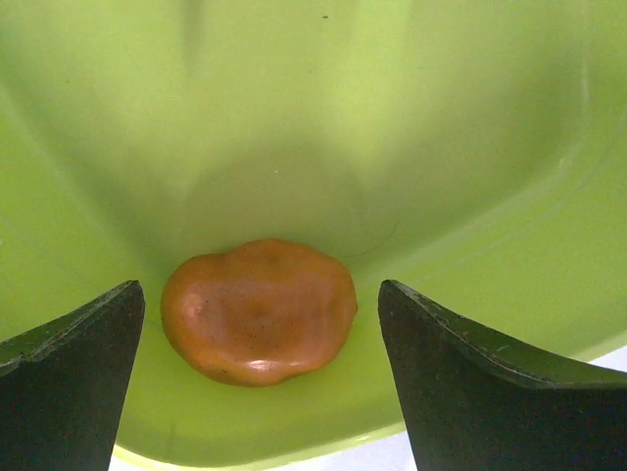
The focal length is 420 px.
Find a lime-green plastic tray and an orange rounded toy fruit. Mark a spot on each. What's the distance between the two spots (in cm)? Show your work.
Lime-green plastic tray: at (89, 139), depth: about 19.0 cm
Orange rounded toy fruit: at (260, 299), depth: about 17.6 cm
Offset in the image plane: about 10.4 cm
Depth offset = 19.0 - 17.6 = 1.4 cm
Distance = sqrt(offset in the image plane^2 + depth offset^2) = sqrt(10.4^2 + 1.4^2) = 10.5 cm
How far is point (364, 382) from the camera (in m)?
0.191
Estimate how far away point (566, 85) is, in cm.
18.2
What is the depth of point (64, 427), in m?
0.088
